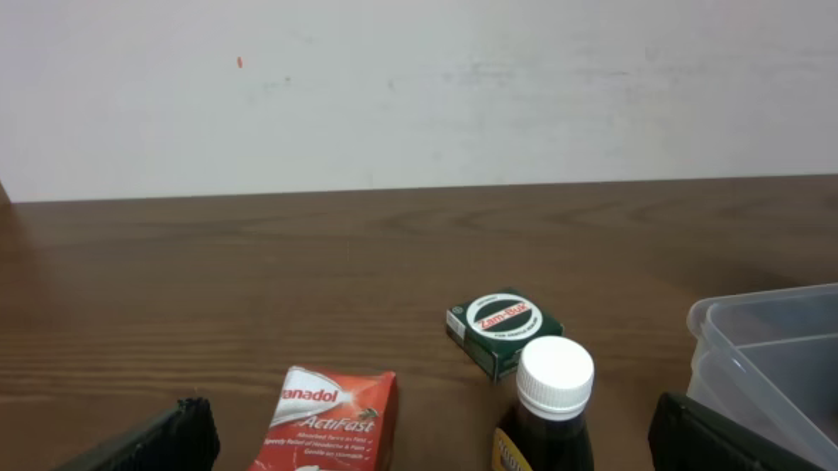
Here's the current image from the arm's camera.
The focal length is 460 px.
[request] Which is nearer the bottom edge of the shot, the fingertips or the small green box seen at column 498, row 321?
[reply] The fingertips are nearer the bottom of the shot than the small green box seen at column 498, row 321.
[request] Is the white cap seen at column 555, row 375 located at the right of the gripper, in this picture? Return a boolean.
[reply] True
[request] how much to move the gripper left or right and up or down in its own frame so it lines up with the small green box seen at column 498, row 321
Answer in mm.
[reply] It's 57 millimeters right and 122 millimeters down.
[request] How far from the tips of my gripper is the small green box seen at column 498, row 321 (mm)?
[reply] Estimated at 255 millimeters.
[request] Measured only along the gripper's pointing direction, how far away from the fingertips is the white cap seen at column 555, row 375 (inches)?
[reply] 2.8 inches or so.
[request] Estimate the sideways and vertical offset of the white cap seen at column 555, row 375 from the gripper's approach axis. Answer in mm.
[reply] Move 53 millimeters right and 50 millimeters down.
